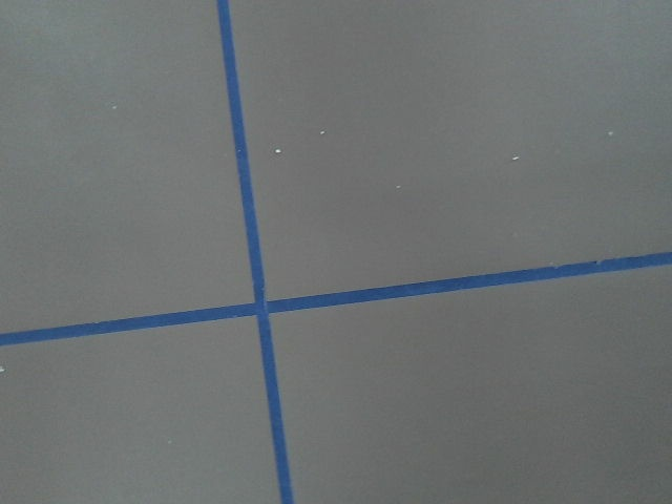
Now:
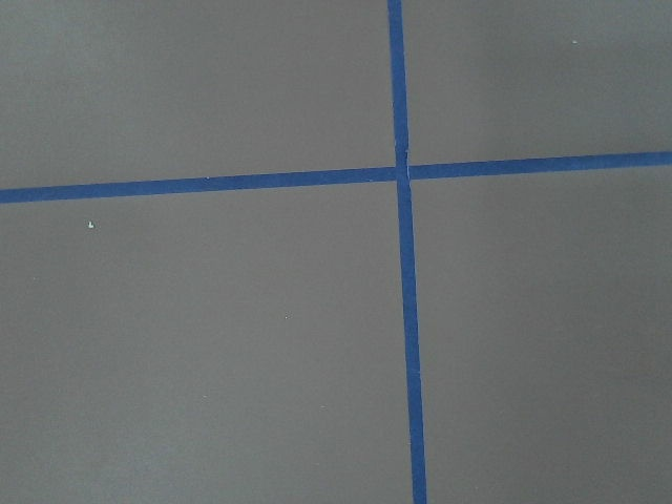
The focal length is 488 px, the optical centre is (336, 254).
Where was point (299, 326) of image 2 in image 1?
[179, 449]
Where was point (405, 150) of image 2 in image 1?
[262, 288]
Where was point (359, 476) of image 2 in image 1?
out of view
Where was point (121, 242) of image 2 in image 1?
[25, 382]
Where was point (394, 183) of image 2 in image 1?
[254, 317]
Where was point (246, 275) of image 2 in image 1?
[131, 406]
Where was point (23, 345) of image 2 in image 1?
out of view
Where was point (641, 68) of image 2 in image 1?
[460, 203]
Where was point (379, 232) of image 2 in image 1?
[244, 361]
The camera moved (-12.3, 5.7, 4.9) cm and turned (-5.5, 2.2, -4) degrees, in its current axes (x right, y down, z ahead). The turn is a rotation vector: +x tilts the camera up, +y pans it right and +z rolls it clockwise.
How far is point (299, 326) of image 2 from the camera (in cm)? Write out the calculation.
Same point in image 1: (179, 449)
Lens distortion: small
Corrected for the turn = (179, 449) rotated by (5.5, -2.2, 4) degrees = (152, 387)
Disparity in x = 152 − 299 = -147 px
Pixels from centre = 152 − 336 = -184 px
Depth = (focal length × move right − pixels from centre × move ahead) / disparity = (488 × (-12.3) − (-184) × 4.9) / (-147) = (-6002.4 − (-901.6)) / (-147) = -5100.8 / (-147) = 34.7 cm
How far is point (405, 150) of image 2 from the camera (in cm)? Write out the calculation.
Same point in image 1: (262, 288)
Lens distortion: small
Corrected for the turn = (262, 288) rotated by (5.5, -2.2, 4) degrees = (242, 235)
Disparity in x = 242 − 405 = -163 px
Pixels from centre = 242 − 336 = -94 px
Depth = (focal length × move right − pixels from centre × move ahead) / disparity = (488 × (-12.3) − (-94) × 4.9) / (-163) = (-6002.4 − (-460.6)) / (-163) = -5541.8 / (-163) = 34.0 cm
